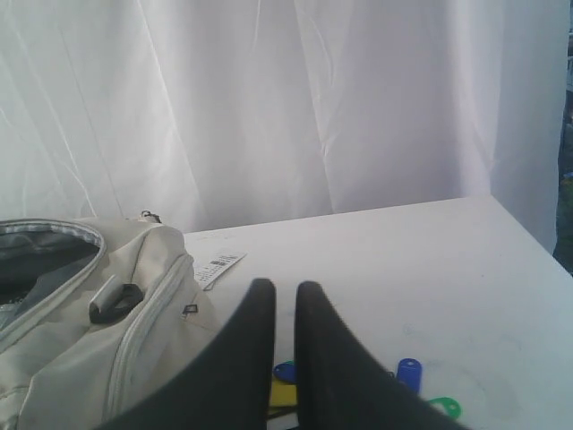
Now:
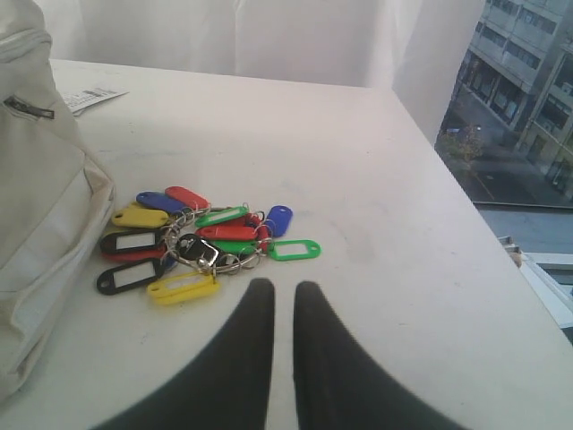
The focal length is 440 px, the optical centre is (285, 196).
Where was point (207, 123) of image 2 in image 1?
[318, 272]
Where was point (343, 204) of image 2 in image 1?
[471, 346]
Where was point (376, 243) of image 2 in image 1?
[518, 390]
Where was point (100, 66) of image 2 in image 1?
[219, 232]
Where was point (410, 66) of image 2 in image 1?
[503, 166]
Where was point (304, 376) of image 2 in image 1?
on the gripper
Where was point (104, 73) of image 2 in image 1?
[223, 238]
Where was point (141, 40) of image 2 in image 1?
[248, 200]
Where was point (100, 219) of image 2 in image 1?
hidden
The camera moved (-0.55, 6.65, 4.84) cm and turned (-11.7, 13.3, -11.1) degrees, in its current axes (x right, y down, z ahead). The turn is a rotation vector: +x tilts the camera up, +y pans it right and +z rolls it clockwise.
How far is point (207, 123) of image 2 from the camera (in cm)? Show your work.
In image 1: (318, 272)
Lens distortion: small
With the camera's turn undone = (318, 272) rotated by (11.7, -13.3, 11.1) degrees = (209, 177)
Shift in y = 177 - 123 = 54 px
Pixels from centre = 177 - 196 = -19 px
Depth = (focal length * move down - pixels from centre * move ahead) / shift = (440 * 6.65 - (-19) * 4.84) / 54 = (2926 - (-91.96)) / 54 = 3017.96 / 54 = 55.9 cm
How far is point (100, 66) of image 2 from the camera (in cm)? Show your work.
In image 1: (219, 232)
Lens distortion: small
With the camera's turn undone = (219, 232) rotated by (11.7, -13.3, 11.1) degrees = (111, 116)
Shift in y = 116 - 66 = 50 px
Pixels from centre = 116 - 196 = -80 px
Depth = (focal length * move down - pixels from centre * move ahead) / shift = (440 * 6.65 - (-80) * 4.84) / 50 = (2926 - (-387.2)) / 50 = 3313.2 / 50 = 66.3 cm
